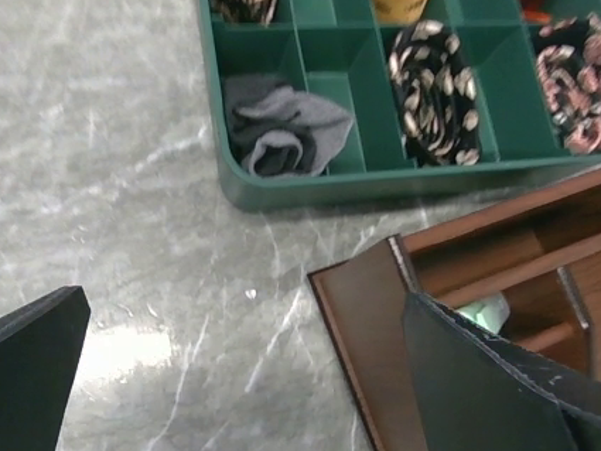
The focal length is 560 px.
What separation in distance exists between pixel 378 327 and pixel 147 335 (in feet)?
0.51

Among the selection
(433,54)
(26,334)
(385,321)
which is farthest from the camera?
(433,54)

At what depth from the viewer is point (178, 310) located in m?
0.38

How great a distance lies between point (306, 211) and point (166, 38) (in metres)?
0.17

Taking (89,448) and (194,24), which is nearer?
(89,448)

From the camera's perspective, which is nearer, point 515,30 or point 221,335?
point 221,335

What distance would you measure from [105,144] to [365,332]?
0.23 m

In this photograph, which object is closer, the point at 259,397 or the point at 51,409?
the point at 51,409

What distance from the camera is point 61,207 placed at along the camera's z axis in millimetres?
374

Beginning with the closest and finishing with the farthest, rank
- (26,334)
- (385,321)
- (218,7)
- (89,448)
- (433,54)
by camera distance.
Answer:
1. (26,334)
2. (385,321)
3. (89,448)
4. (218,7)
5. (433,54)

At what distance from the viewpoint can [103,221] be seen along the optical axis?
0.38m

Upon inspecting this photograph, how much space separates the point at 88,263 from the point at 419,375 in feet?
0.95

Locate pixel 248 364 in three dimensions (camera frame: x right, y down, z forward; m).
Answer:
(-0.036, 0.095, 0.377)

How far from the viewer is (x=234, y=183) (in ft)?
1.15

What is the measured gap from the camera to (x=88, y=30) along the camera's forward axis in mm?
413

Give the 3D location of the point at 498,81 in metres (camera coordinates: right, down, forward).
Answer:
(0.160, -0.117, 0.460)

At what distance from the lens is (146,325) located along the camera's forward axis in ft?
1.20

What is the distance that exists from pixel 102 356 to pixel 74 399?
0.03 meters

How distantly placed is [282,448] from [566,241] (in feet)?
0.82

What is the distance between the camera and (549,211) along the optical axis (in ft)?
1.31

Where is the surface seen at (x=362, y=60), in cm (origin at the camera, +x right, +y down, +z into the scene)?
(4.6, -12.3, 41.7)

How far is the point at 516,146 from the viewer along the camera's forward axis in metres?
0.44

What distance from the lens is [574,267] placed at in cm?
35.6
